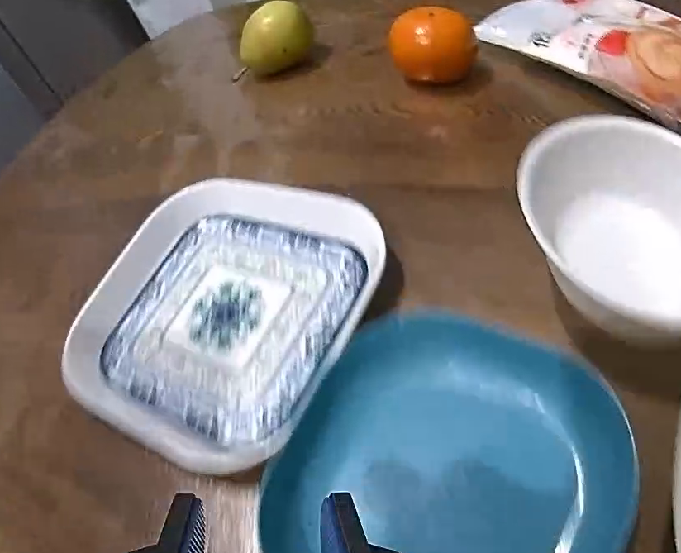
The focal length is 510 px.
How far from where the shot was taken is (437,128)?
1.025ft

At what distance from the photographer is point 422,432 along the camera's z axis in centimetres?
19.3

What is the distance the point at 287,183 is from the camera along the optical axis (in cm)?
30.9

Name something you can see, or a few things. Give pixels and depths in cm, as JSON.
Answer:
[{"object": "square blue-patterned plate", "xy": [236, 317], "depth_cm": 25.0}, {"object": "pear", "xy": [275, 35], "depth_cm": 36.3}, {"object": "snack bag", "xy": [650, 60], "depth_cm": 25.4}, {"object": "teal plate", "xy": [459, 465], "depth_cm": 18.3}]

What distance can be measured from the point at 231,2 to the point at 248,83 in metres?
1.100

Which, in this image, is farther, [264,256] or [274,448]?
[264,256]

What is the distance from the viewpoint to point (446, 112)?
321mm

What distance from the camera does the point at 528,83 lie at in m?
0.328

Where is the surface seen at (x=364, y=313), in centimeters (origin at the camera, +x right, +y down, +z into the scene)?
(1.1, 1.7, 23.9)

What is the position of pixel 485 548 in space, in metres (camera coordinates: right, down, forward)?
(0.057, 0.096, 0.162)

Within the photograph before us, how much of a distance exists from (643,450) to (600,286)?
0.261 ft

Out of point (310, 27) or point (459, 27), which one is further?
point (310, 27)

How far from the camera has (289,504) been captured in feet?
0.571

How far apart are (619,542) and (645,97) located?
10.02 inches

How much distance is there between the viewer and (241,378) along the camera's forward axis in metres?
0.228

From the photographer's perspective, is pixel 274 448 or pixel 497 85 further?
pixel 497 85

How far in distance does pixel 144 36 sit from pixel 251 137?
123.6cm

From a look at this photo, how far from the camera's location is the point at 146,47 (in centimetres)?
53.5
